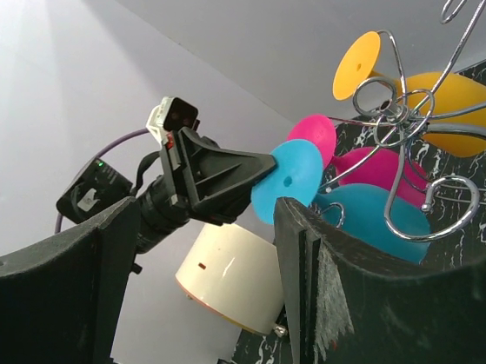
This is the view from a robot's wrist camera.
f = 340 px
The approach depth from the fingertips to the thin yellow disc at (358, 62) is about two hundred twenty-six millimetres.
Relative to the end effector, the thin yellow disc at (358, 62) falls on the right.
